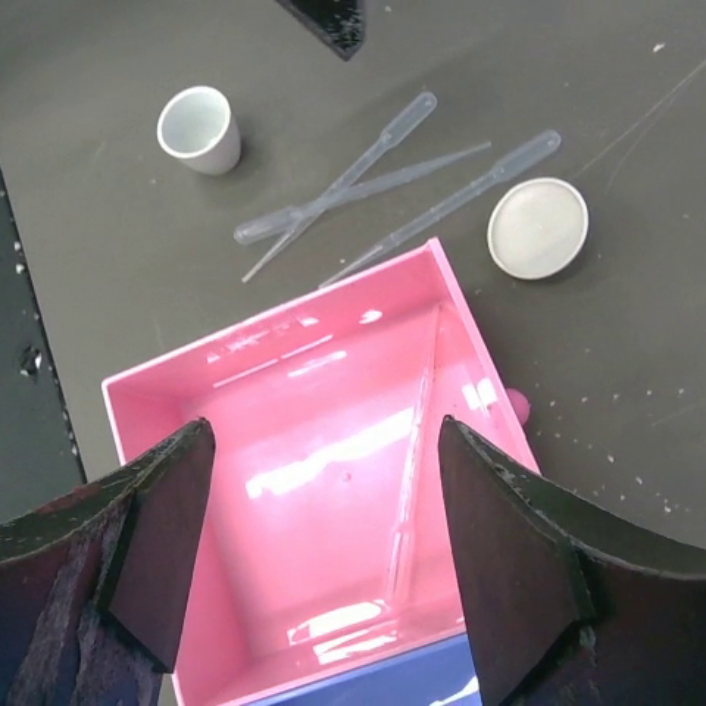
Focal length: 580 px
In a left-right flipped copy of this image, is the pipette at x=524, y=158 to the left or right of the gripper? left
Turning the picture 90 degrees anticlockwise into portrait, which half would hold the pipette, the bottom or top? top
